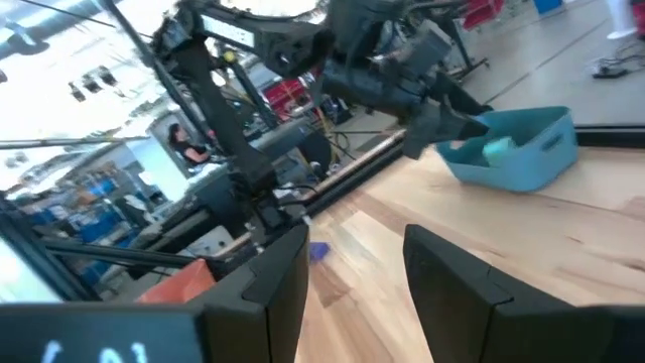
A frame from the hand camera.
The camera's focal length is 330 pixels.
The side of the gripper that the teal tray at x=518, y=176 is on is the right.
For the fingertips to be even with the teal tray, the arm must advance 25.8 centimeters.
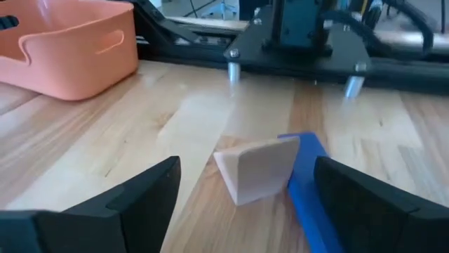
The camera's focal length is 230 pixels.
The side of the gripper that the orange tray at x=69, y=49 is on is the left.
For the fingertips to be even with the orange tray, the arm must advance 9.8 centimeters.
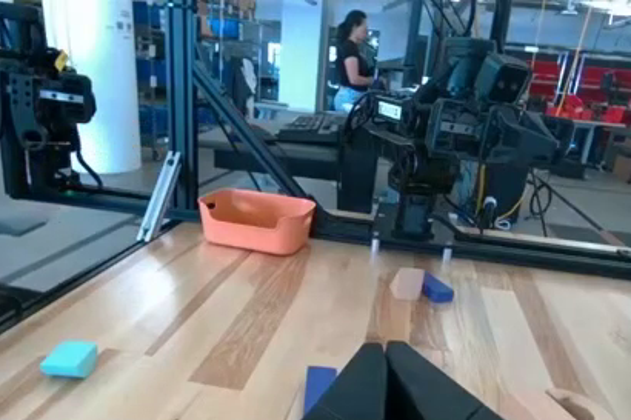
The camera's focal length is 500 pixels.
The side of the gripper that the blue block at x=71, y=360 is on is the left.
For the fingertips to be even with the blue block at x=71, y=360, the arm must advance 25.2 centimeters.
